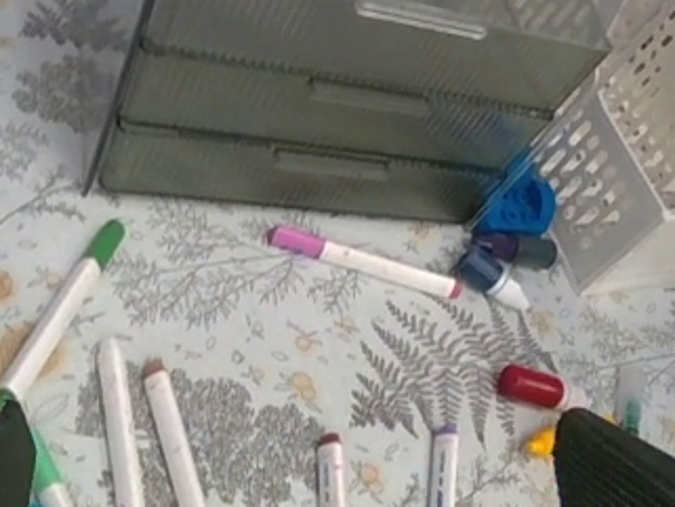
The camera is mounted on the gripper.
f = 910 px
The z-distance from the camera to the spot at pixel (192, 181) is 499 millimetres.
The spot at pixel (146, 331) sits 459 millimetres from the camera.
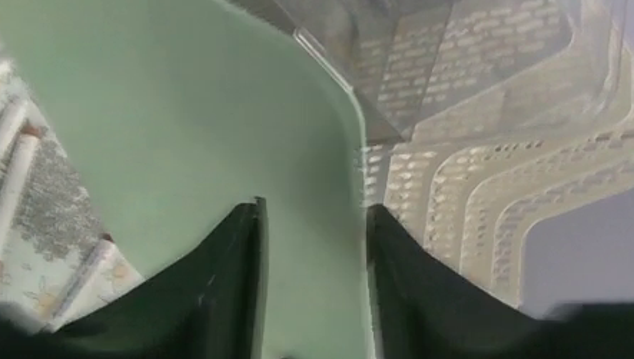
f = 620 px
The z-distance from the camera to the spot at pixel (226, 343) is 115 millimetres.
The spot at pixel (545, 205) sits 827 millimetres from the camera.
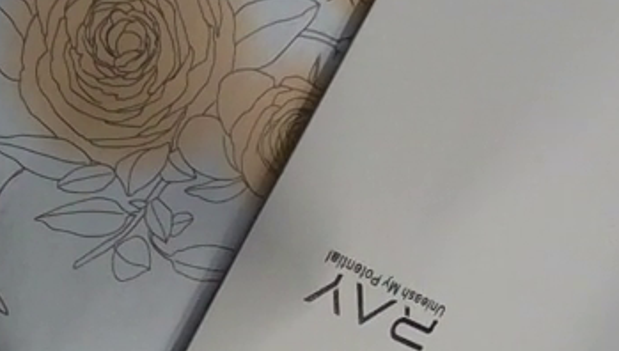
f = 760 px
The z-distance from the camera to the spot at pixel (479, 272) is 201 millimetres.
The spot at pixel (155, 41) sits 142 millimetres from the camera.
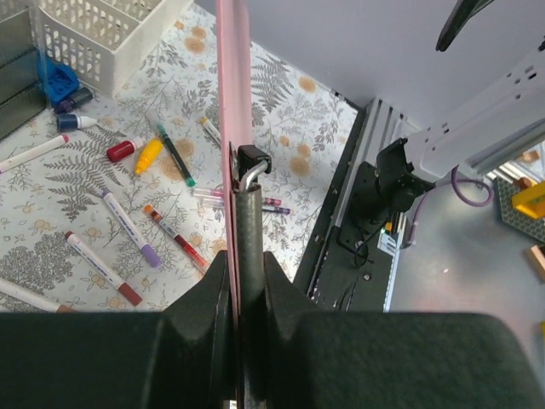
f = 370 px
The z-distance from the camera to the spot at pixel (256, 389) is 101 millimetres.
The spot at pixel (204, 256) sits 499 millimetres from the camera.
